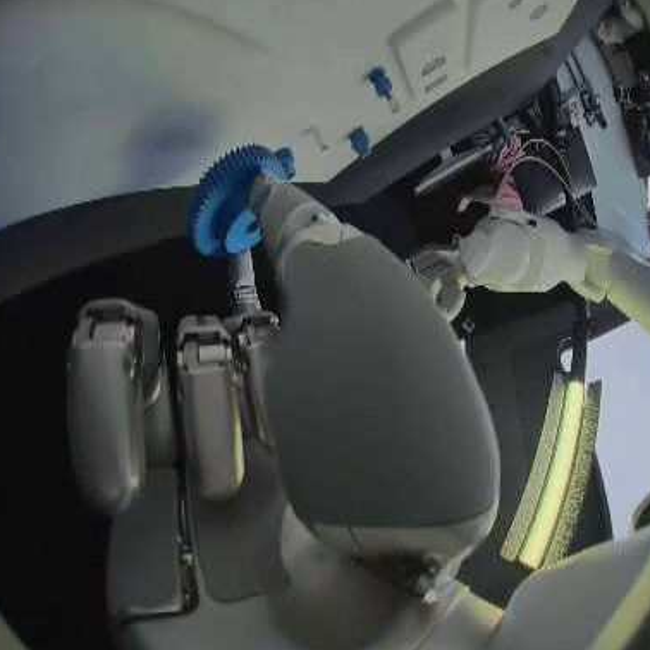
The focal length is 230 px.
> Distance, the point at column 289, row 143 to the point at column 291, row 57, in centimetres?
around 9.3 centimetres
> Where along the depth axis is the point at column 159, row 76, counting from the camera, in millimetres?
around 62 millimetres
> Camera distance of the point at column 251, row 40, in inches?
around 2.8 inches
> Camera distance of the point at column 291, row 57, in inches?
around 3.7 inches
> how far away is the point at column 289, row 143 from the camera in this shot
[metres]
around 0.186 metres
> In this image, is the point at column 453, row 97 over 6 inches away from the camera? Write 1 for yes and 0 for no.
1
